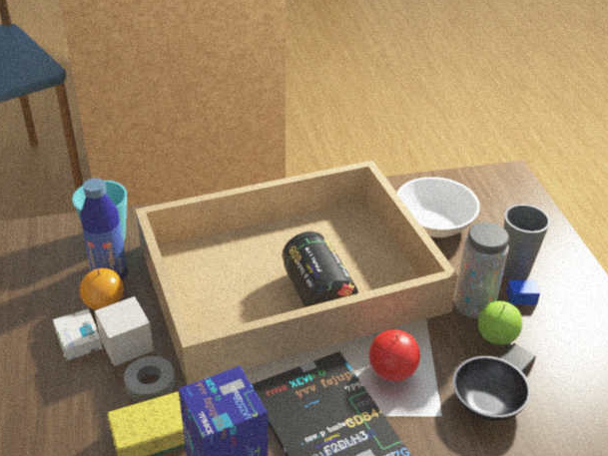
What's the camera's distance to the surface at (28, 175) (metres)? Reply in plain English. The surface at (28, 175) has a depth from the camera of 2.80 m.
What's the camera's distance to the block near (124, 330) (metres)? Reply in plain English. The block near (124, 330) has a depth from the camera of 1.11 m.
What's the camera's distance to the sponge near (147, 429) (metres)? Reply in plain English. The sponge near (147, 429) has a depth from the camera of 1.01 m.
What's the camera's distance to the jar near (481, 267) (metres)? Reply in plain English. The jar near (481, 267) has a depth from the camera of 1.14 m.
